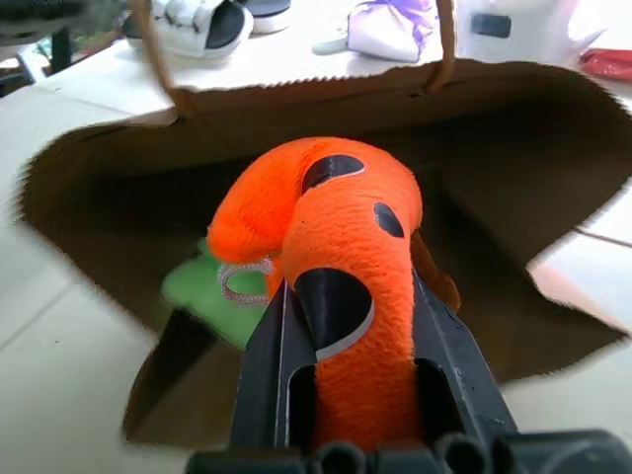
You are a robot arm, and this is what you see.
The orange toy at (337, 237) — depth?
0.067 meters.
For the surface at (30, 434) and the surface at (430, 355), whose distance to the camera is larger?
The surface at (30, 434).
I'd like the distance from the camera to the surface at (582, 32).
0.375 meters.
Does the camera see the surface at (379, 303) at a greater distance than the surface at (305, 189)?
No.
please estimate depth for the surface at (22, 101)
0.540 meters.
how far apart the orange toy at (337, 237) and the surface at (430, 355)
0.024 meters.
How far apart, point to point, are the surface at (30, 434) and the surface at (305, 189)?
0.234 meters.
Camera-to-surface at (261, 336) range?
0.068 meters.
